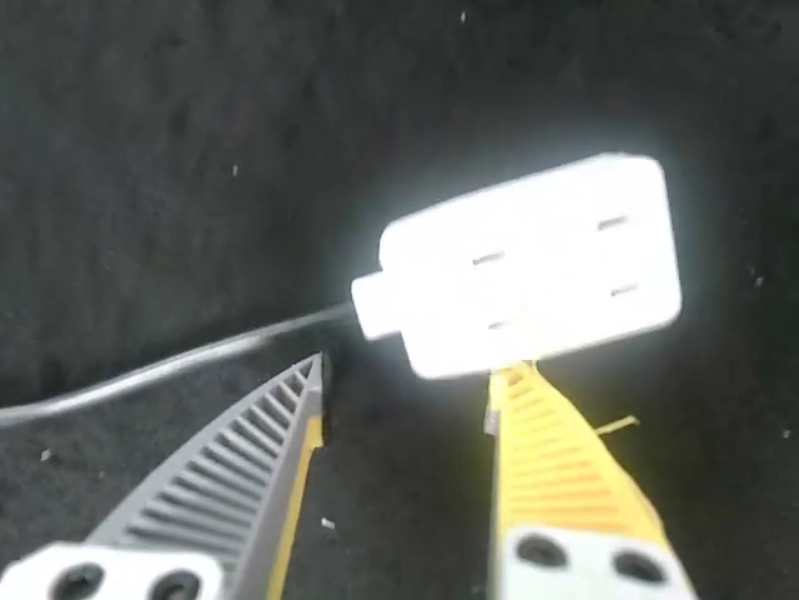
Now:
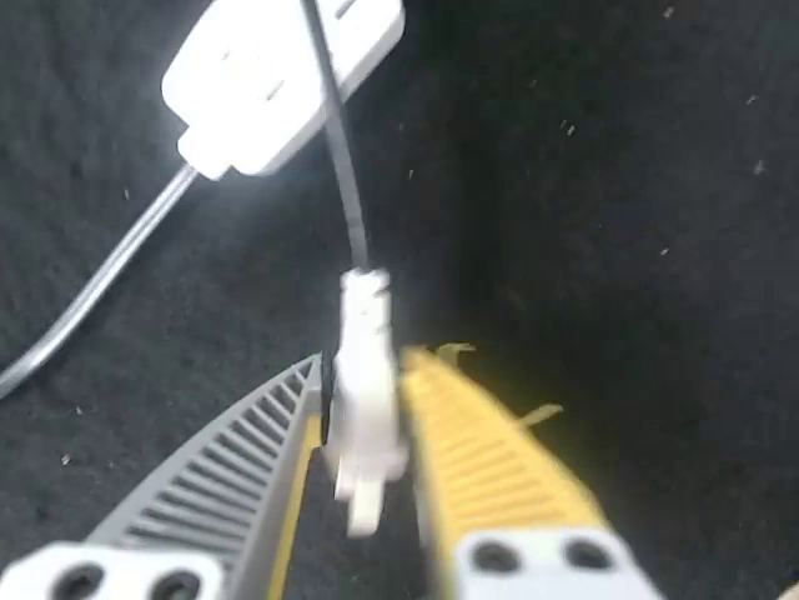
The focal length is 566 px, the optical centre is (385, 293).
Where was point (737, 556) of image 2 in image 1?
out of view
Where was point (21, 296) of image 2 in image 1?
[40, 220]
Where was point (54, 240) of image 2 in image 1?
[105, 166]
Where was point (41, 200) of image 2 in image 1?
[103, 110]
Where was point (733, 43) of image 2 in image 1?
out of view
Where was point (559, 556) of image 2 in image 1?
on the gripper
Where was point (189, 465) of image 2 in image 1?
on the gripper
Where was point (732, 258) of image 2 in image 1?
out of view
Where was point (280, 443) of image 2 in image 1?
on the gripper
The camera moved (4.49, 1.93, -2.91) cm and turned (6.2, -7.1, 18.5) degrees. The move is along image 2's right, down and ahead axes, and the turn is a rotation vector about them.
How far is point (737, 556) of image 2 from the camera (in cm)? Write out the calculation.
In image 1: out of view, so can't triangulate
Estimated depth ≈ 15.5 cm
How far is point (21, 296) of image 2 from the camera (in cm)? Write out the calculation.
In image 1: (40, 220)
Lens distortion: small
Without the rotation = (40, 220) rotated by (-6.2, 7.1, -18.5) degrees = (133, 379)
Shift in x = 133 − 21 = 112 px
Pixels from centre = 133 − 385 = -252 px
Depth = (focal length × move right − pixels from centre × move ahead) ÷ shift = (566 × 4.49 − (-252) × (-2.91)) ÷ 112 = (2541.34 − 733.32) ÷ 112 = 1808.02 ÷ 112 = 16.1 cm
